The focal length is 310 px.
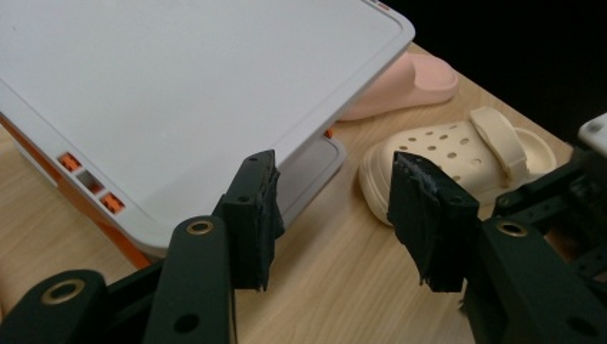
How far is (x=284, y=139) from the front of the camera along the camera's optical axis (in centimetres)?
15.5

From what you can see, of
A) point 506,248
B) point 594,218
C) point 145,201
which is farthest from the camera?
point 594,218

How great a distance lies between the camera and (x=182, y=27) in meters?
0.186

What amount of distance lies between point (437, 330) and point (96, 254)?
0.315 meters

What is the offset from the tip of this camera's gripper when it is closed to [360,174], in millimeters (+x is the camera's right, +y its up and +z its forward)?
(54, 3, 234)

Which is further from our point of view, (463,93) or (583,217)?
(463,93)

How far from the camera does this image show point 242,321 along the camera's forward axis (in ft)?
0.850

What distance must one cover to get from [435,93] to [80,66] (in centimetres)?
43.3

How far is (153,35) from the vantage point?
0.178 m

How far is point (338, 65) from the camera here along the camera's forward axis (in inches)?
7.77

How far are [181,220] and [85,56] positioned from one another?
0.106m

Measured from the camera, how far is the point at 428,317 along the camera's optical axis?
295mm

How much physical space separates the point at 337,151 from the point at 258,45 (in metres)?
0.197

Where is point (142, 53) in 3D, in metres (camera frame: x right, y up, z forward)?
(-0.087, 0.064, 0.168)

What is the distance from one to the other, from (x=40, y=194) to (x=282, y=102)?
260mm

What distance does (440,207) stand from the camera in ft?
0.249

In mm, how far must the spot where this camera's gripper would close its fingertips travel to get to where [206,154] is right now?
65

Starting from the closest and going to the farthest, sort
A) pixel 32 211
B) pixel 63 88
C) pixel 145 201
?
1. pixel 145 201
2. pixel 63 88
3. pixel 32 211

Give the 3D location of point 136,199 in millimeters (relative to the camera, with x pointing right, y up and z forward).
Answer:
(-67, -12, 125)

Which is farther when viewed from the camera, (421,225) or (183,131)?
(183,131)

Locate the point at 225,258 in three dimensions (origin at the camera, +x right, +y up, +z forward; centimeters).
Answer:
(-1.5, -1.8, 6.2)

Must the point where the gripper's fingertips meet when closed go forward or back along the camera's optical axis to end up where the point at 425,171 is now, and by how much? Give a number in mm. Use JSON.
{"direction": "back", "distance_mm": 22}

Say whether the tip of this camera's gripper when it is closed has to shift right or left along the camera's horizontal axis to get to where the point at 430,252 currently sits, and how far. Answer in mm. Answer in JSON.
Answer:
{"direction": "right", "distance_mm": 22}

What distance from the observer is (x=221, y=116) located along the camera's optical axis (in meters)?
0.157

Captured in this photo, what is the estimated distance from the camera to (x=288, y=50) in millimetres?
195

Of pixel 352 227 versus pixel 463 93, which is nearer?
pixel 352 227

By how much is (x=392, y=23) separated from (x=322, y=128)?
127mm
